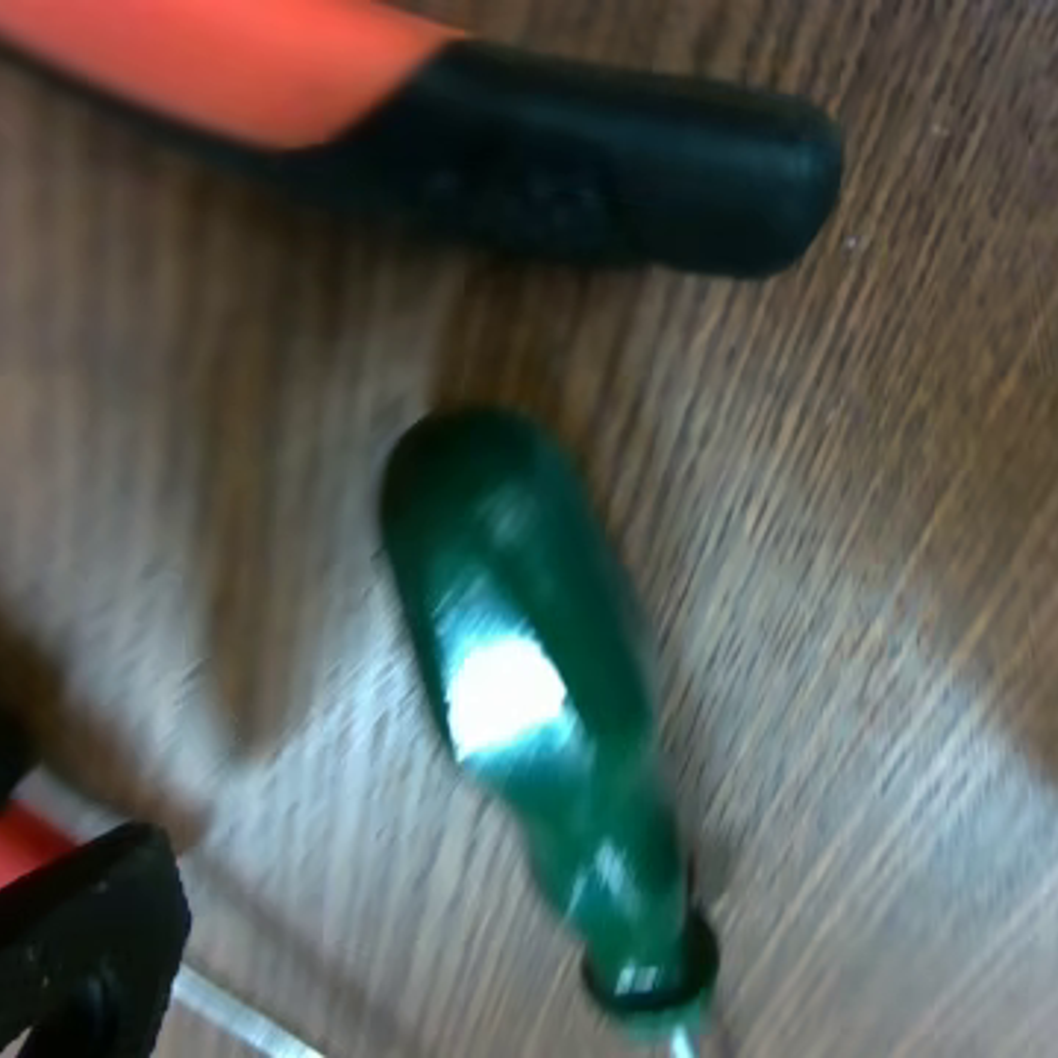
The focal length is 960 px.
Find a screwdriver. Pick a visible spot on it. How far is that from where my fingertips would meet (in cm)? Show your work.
Where the fingertips would meet: pixel (641, 876), depth ≈ 9.5 cm
Screwdriver: pixel (530, 648), depth ≈ 7.3 cm
Ahead = object depth - fingertip depth = 7.3 - 9.5 = -2.2 cm
Right of the fingertips ≈ -0.8 cm
Down from the fingertips ≈ -2.6 cm
Total distance = √(ahead² + right² + down²) = √((-2.2)² + (-0.8)² + (-2.6)²) = 3.5 cm
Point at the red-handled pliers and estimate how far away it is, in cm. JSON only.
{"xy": [565, 160], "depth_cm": 5.6}
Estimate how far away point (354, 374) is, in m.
0.082
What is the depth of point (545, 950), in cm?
11.9
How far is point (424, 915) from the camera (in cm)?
11.7
